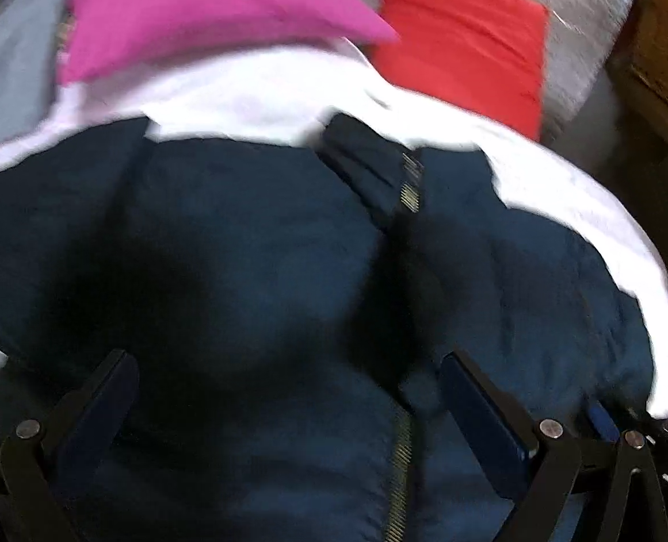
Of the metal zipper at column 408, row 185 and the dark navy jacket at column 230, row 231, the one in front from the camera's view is the dark navy jacket.
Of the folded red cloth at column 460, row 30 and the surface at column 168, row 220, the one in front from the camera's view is the surface at column 168, row 220.
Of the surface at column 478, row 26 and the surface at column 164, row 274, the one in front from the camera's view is the surface at column 164, row 274.
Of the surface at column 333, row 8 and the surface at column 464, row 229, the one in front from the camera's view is the surface at column 464, row 229.
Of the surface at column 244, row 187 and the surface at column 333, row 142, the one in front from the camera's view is the surface at column 244, row 187.
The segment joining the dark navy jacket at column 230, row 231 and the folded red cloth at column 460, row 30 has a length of 60.7 cm.
